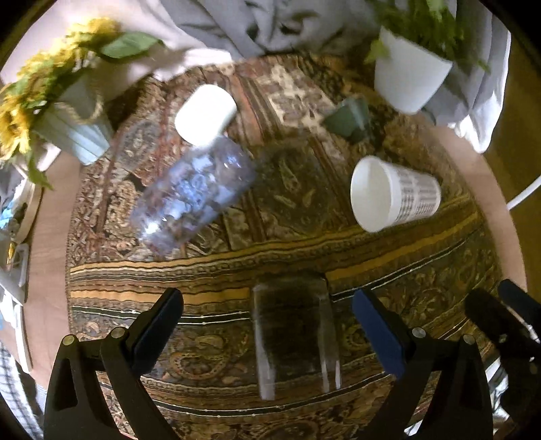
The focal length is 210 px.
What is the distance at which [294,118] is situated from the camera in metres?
0.271

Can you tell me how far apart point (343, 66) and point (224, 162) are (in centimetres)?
38.4

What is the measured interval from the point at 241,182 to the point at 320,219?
3.50 inches

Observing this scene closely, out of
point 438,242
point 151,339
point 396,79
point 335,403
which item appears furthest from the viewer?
point 396,79

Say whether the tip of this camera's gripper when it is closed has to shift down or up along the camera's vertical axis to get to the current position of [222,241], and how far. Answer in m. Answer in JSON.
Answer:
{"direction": "up", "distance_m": 0.025}

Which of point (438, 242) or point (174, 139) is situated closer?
point (438, 242)

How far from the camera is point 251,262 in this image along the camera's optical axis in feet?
0.660

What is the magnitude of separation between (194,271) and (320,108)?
29.4cm

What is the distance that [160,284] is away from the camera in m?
0.196

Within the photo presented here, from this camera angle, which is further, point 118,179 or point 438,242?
point 118,179

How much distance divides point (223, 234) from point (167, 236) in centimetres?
5.9

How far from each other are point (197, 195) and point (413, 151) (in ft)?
1.014

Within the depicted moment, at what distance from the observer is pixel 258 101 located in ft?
0.952

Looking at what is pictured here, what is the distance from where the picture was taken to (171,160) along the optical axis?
0.835ft

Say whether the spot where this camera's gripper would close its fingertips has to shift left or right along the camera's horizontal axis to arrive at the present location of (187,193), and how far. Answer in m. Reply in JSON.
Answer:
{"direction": "left", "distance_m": 0.070}

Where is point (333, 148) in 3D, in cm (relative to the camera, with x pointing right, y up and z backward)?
(8.7, 10.9, -24.8)

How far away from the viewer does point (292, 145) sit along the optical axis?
25.2 cm

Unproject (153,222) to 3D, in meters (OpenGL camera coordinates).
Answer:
(-0.098, 0.008, -0.161)

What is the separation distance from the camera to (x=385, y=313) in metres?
0.080

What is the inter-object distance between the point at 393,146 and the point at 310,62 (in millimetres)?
267

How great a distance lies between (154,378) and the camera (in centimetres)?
15.7

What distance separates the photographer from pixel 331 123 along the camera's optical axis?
23.5 centimetres

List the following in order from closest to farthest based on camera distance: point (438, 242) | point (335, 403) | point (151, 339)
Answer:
point (151, 339), point (335, 403), point (438, 242)

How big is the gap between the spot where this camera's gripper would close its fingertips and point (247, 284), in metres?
0.067

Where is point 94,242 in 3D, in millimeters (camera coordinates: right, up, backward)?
(-240, -15, -216)

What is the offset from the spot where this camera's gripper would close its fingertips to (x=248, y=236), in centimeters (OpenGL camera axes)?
(-1.9, 3.0, -8.0)

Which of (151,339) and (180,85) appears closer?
(151,339)
